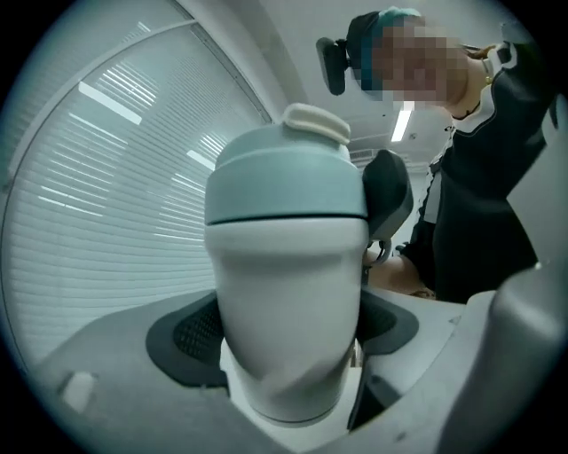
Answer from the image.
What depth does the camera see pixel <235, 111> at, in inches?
25.9 in

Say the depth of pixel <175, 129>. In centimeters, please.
34.0 cm

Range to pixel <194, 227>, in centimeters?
42.9 cm

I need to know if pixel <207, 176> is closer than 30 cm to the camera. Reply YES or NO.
NO

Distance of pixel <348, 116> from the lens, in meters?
1.843 m

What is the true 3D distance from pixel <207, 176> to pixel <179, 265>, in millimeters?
357 mm

